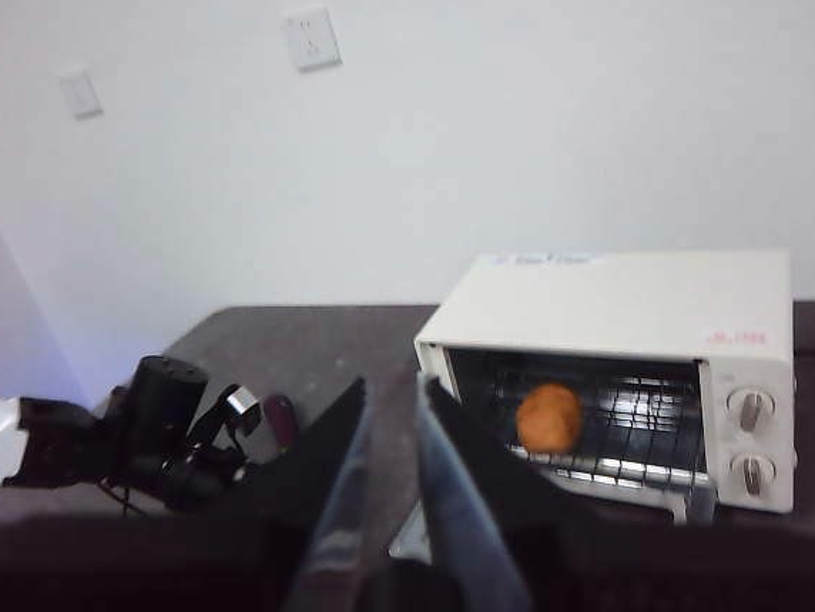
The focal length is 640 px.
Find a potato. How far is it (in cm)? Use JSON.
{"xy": [550, 417], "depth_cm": 67.8}
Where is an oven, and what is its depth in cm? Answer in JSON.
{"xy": [619, 301], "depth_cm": 67.7}
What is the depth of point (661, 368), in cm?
75.4
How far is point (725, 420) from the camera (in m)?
0.587
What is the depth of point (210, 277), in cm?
139.3
